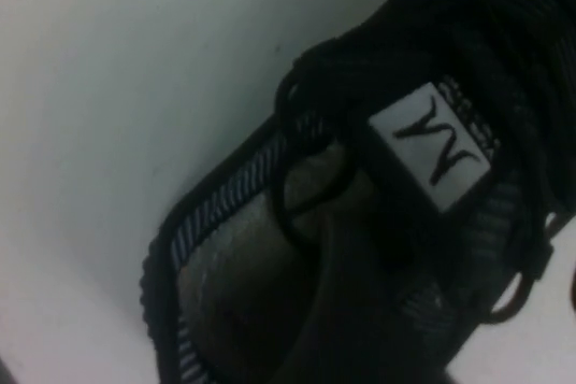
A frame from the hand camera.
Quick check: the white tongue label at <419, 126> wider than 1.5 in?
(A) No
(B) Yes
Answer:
A
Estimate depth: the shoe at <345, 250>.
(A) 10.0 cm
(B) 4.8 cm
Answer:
A
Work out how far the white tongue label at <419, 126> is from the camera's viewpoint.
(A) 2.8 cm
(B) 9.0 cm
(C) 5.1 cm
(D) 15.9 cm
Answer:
D
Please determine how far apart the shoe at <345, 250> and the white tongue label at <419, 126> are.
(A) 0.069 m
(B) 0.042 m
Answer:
A
